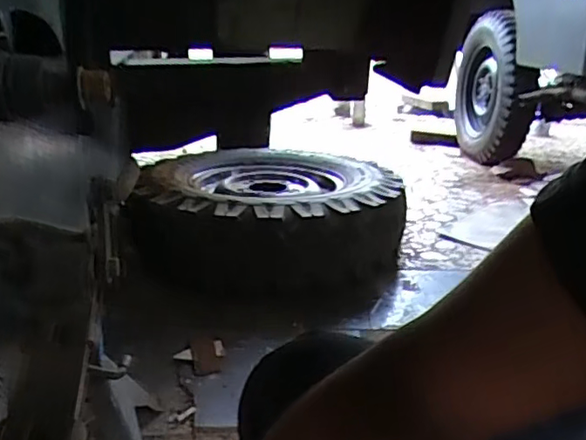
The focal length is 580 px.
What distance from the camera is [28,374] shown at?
0.58 meters

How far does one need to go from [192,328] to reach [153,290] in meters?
0.12

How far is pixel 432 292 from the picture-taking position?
1372 millimetres

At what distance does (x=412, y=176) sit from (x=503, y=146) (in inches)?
15.91

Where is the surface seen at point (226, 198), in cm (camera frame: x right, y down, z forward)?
(-14.9, -4.8, 129.7)

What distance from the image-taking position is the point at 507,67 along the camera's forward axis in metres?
2.20

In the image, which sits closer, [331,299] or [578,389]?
[578,389]

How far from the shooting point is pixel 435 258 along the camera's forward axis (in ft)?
5.14

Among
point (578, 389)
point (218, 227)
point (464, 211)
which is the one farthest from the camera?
point (464, 211)

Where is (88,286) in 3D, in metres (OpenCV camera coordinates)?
(-0.229, 0.075, 0.650)

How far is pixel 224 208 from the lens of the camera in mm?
1265

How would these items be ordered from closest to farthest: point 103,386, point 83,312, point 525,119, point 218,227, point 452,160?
1. point 83,312
2. point 103,386
3. point 218,227
4. point 525,119
5. point 452,160

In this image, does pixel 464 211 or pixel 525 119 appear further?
pixel 525 119

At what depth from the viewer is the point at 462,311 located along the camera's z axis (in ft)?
0.92

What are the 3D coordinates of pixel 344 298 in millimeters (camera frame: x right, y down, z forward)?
(124, 187, 1386)

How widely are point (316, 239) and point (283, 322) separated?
0.20 m

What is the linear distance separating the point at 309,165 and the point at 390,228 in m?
0.31

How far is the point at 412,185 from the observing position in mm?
2147

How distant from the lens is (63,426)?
1.877ft

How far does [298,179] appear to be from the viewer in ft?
5.29

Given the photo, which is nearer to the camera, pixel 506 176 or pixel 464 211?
pixel 464 211

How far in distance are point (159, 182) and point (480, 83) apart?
1.53 metres

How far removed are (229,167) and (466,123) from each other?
128.1 centimetres
